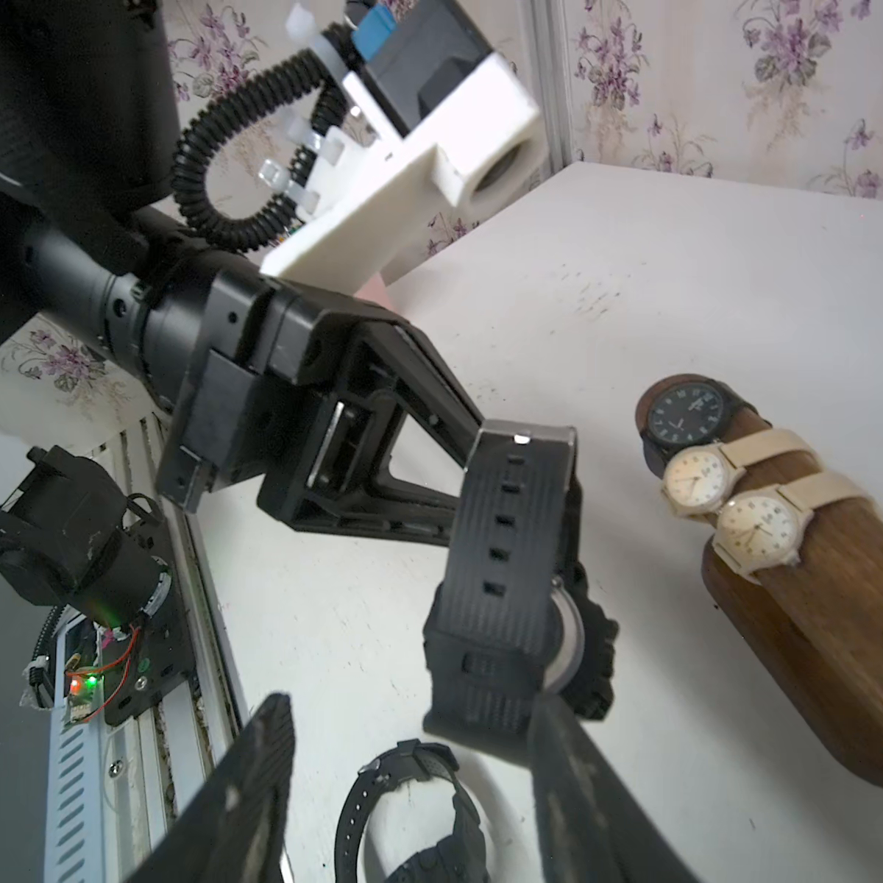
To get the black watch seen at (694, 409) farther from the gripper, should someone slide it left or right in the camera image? right
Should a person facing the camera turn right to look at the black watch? no
